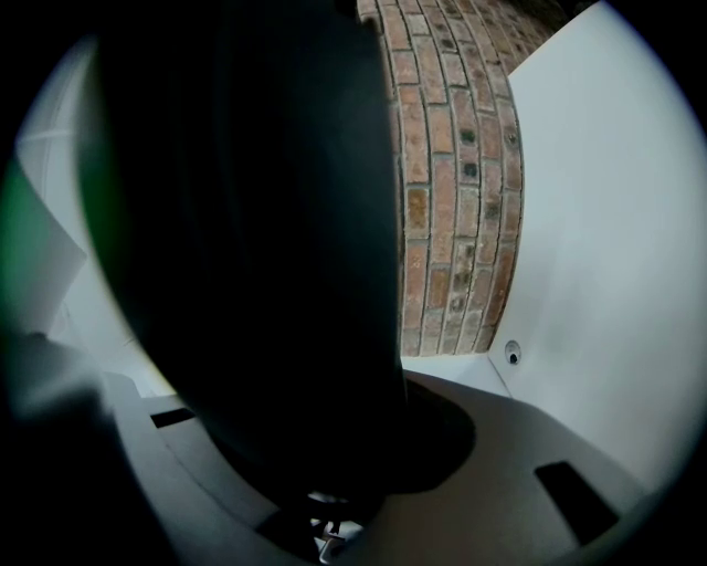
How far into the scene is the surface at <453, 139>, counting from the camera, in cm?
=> Estimated at 30.0 cm.
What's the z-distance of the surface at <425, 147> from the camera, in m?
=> About 0.322 m.
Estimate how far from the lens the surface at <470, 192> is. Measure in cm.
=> About 34.2 cm.
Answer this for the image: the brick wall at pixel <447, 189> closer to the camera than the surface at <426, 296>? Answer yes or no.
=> Yes.
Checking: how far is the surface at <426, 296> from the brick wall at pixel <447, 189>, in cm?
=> ~29.1 cm
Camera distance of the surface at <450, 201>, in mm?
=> The depth is 360 mm.
